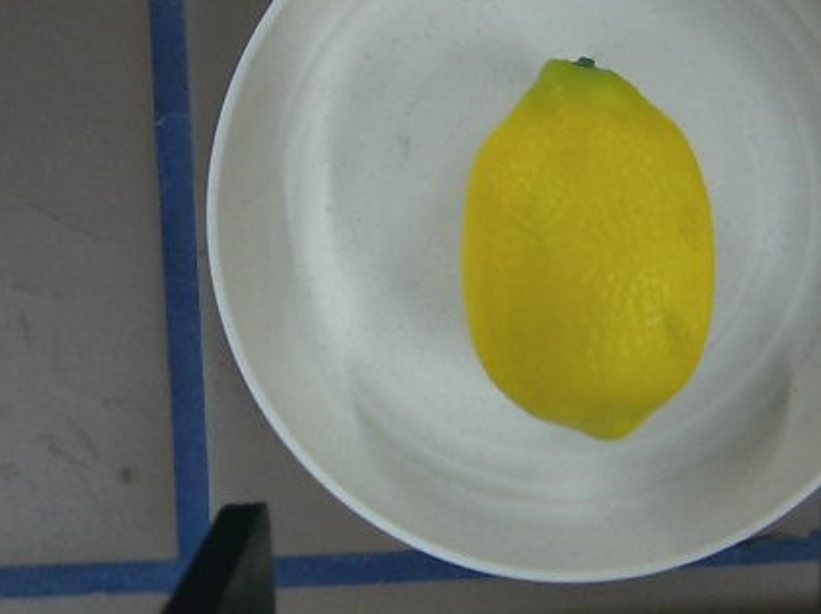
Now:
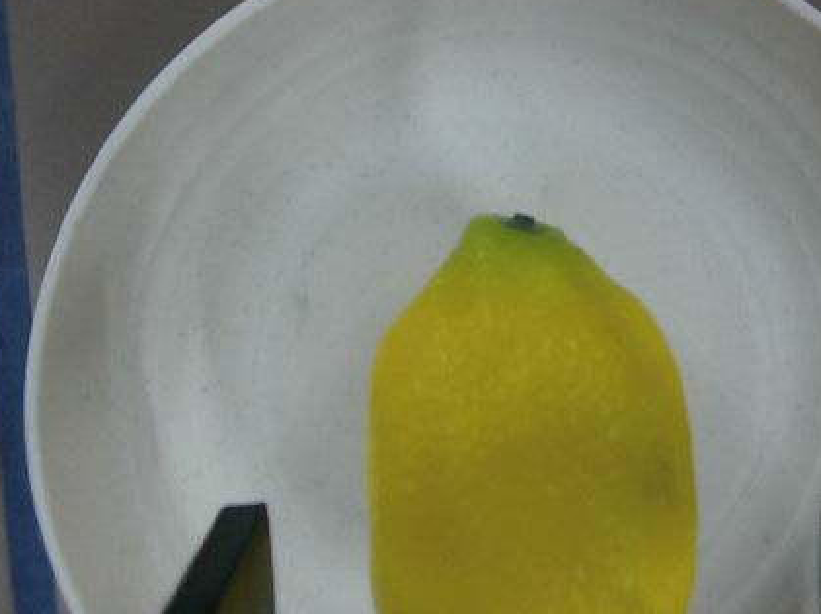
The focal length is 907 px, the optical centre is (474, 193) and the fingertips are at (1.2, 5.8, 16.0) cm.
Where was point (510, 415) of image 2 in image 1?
[583, 180]
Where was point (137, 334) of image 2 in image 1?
[281, 159]
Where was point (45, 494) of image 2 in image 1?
[219, 267]
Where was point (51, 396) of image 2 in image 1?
[225, 195]
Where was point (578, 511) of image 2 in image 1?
[632, 245]
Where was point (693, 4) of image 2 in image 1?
out of view
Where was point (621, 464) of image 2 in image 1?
[663, 214]
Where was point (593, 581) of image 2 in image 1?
[642, 296]
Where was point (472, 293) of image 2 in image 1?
[553, 103]
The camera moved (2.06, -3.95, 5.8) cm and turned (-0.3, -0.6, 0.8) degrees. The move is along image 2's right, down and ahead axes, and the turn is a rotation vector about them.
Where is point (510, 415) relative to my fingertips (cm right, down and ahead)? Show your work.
In image 1: (583, 180)
Lens distortion: small
Without the rotation = (583, 180) rotated by (0.3, 0.6, -0.8) degrees = (592, 174)
Shift in y = 174 - 415 = -241 px
Pixels from centre = 174 - 193 = -19 px
Depth = (focal length * move down - pixels from centre * move ahead) / shift = (907 * (-3.95) - (-19) * 5.8) / (-241) = (-3582.65 - (-110.2)) / (-241) = -3472.45 / (-241) = 14.4 cm
Right of the camera = (x - centre x) * depth / focal length = (510 - 474) * 14.4 / 907 = 0.6 cm
Down from the camera = (y - centre y) * depth / focal length = (415 - 193) * 14.4 / 907 = 3.5 cm
Offset = (right, down, depth) - fingertips = (0.6, 3.5, 14.4) - (1.2, 5.8, 16.0) = (-0.6, -2.3, -1.6) cm
Between the fingers? no
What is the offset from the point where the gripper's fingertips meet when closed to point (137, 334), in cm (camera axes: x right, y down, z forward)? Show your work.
In image 1: (281, 159)
Lens distortion: small
Without the rotation = (281, 159) rotated by (0.3, 0.6, -0.8) degrees = (290, 157)
Shift in y = 157 - 334 = -177 px
Pixels from centre = 157 - 193 = -36 px
Depth = (focal length * move down - pixels from centre * move ahead) / shift = (907 * (-3.95) - (-36) * 5.8) / (-177) = (-3582.65 - (-208.8)) / (-177) = -3373.85 / (-177) = 19.1 cm
Right of the camera = (x - centre x) * depth / focal length = (137 - 474) * 19.1 / 907 = -7.1 cm
Down from the camera = (y - centre y) * depth / focal length = (334 - 193) * 19.1 / 907 = 3.0 cm
Offset = (right, down, depth) - fingertips = (-7.1, 3.0, 19.1) - (1.2, 5.8, 16.0) = (-8.3, -2.8, 3.1) cm
Between the fingers? no
